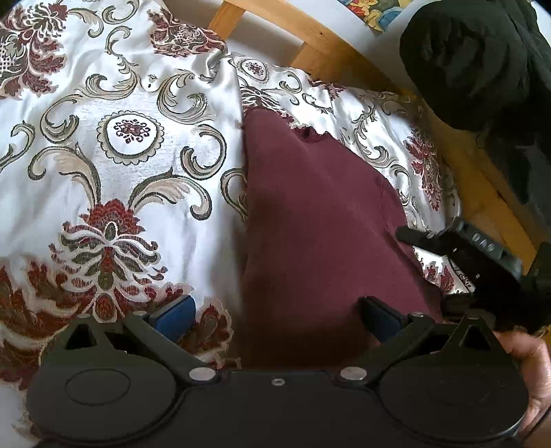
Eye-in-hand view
| camera-to-pixel <340, 27> distance | 43.4 cm |
| lens-to-pixel <446, 254> distance | 19.3 cm |
| lens-to-pixel <210, 308> distance | 16.2 cm |
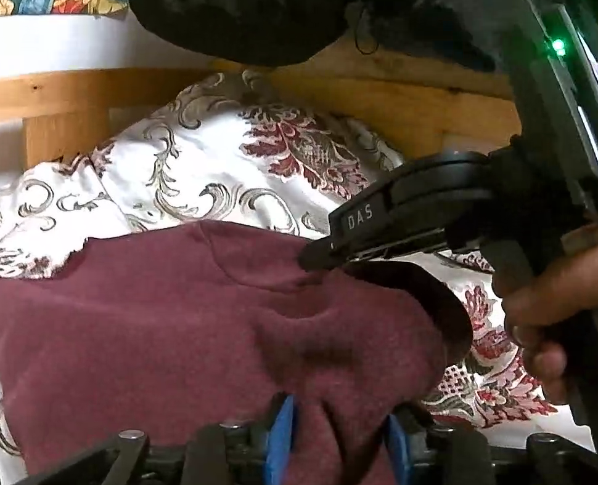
| camera-to-pixel <505, 427> distance | 24.2 cm |
| lens-to-pixel <50, 43> distance | 52.3 cm |
| lens-to-pixel <14, 280> distance | 26.4 cm |
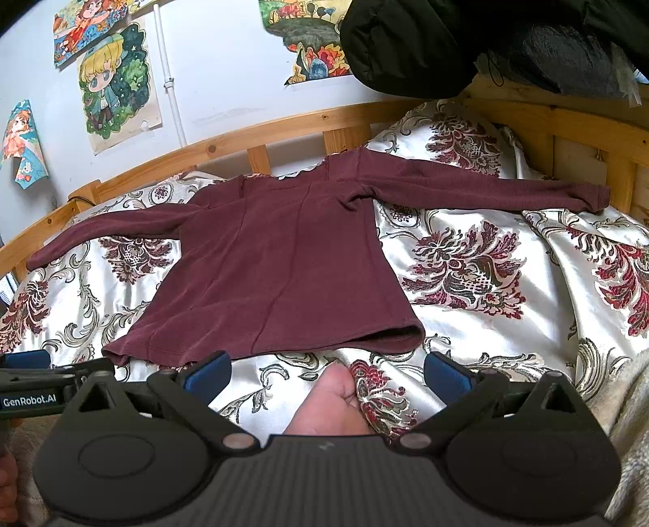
| camera-to-pixel <119, 316> distance | 39.1 cm |
| lens-to-pixel <201, 137> distance | 68.9 cm |
| lens-to-pixel <414, 146> distance | 52.1 cm |
